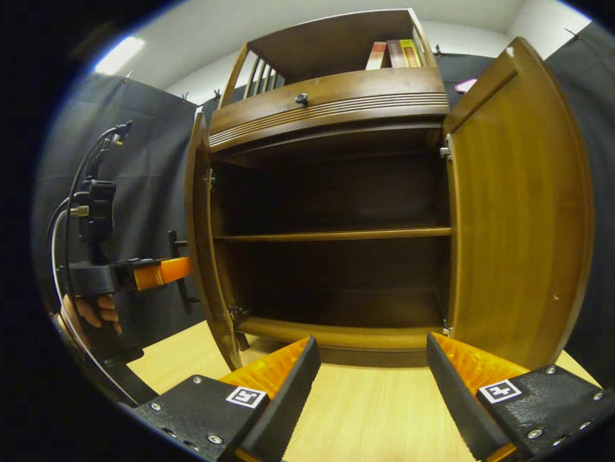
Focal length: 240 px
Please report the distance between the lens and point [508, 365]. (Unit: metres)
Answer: 0.062 metres
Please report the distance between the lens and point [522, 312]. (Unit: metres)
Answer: 0.133 metres
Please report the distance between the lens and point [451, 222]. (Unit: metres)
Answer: 0.365 metres
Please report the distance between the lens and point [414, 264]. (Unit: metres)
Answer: 0.754 metres
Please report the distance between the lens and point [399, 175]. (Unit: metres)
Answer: 0.728 metres
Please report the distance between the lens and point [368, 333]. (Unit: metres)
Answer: 0.521 metres
